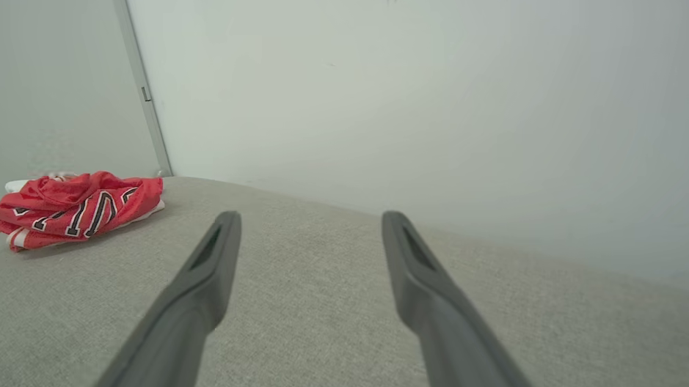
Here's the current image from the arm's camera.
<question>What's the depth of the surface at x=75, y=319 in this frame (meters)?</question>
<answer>0.273 m</answer>
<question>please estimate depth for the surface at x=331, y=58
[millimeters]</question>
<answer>606 mm</answer>
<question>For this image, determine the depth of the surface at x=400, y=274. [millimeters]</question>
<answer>88 mm</answer>
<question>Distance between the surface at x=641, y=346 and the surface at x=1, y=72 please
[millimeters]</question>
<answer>979 mm</answer>
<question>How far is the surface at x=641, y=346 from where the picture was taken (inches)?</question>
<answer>9.9 in</answer>
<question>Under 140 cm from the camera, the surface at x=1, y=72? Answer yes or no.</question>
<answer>yes</answer>
